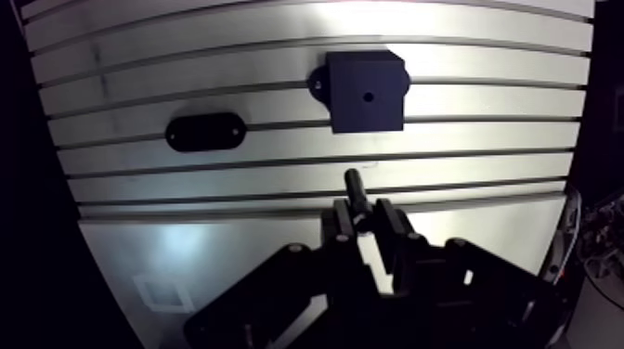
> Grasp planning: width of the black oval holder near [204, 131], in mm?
46mm
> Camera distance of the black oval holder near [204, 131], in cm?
42.0cm
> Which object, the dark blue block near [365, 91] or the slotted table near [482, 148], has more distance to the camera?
The slotted table
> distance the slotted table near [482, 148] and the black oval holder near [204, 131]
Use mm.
363mm
